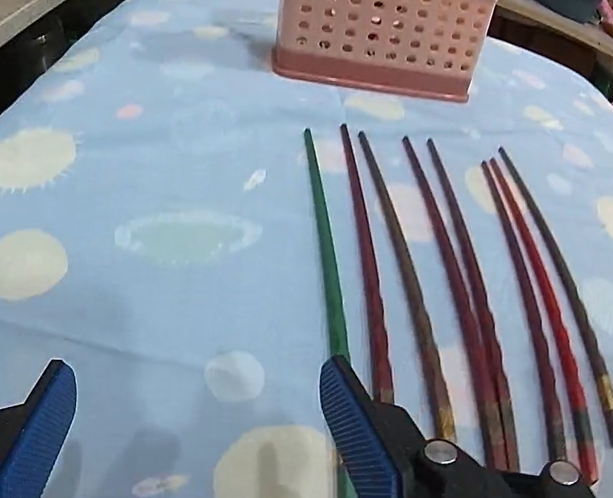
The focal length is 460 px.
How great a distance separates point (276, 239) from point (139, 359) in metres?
0.095

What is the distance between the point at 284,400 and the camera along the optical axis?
17.8 cm

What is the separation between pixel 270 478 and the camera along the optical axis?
6.10 inches

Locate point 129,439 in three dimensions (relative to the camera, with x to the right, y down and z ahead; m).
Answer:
(-0.064, 0.074, 0.152)

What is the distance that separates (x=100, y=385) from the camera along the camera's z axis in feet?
0.537

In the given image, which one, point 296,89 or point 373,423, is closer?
point 373,423

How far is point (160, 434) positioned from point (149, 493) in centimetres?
2.4

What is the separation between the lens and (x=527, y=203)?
0.302 metres

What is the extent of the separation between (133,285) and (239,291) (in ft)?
0.162

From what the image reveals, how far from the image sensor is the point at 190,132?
0.285 meters

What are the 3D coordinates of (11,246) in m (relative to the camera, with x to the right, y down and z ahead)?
(-0.150, -0.001, 0.198)

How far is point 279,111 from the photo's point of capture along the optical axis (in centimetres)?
31.8

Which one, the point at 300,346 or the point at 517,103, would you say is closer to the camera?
the point at 300,346

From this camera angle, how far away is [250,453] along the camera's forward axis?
0.160 meters

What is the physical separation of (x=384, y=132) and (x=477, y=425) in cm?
21.2

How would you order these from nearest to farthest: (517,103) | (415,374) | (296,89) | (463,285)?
(415,374) < (463,285) < (296,89) < (517,103)

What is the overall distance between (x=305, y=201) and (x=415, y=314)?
3.53 inches

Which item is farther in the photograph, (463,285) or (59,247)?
(463,285)

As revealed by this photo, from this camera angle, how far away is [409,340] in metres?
0.209

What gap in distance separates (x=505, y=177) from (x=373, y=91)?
0.420ft

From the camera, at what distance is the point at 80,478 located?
0.137 m

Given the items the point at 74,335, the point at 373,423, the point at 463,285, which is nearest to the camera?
the point at 373,423

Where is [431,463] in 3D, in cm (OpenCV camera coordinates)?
(2.6, 4.0, 7.8)
